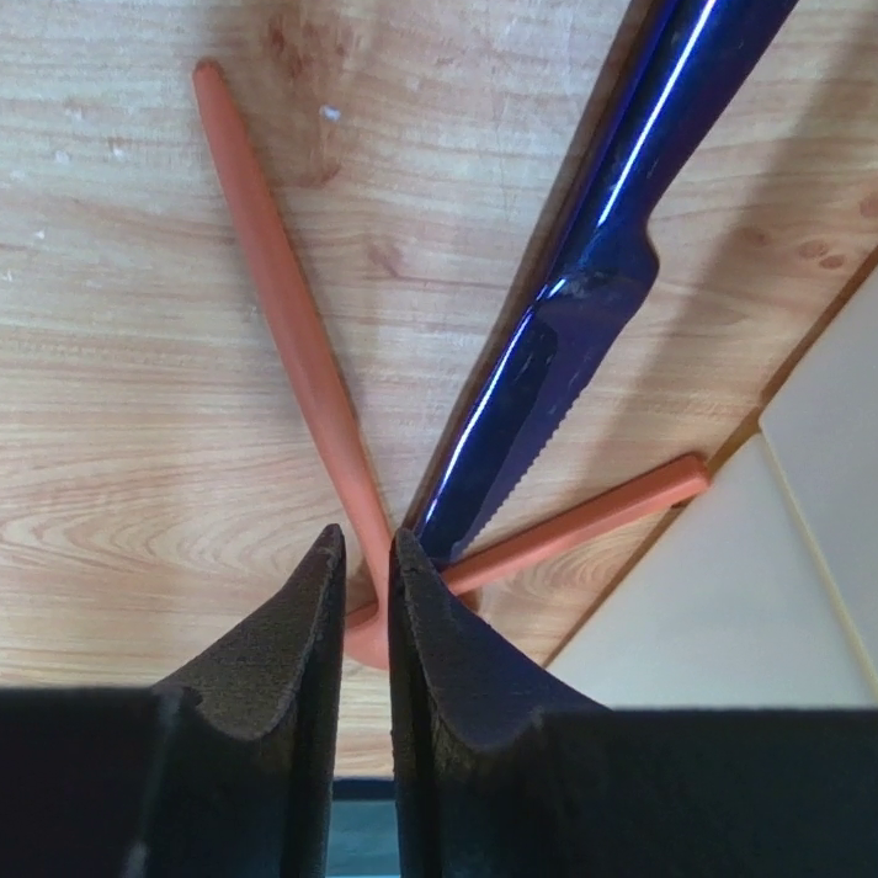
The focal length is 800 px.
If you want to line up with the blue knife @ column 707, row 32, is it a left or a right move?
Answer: Right.
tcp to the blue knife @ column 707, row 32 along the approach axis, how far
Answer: 2.4 centimeters.
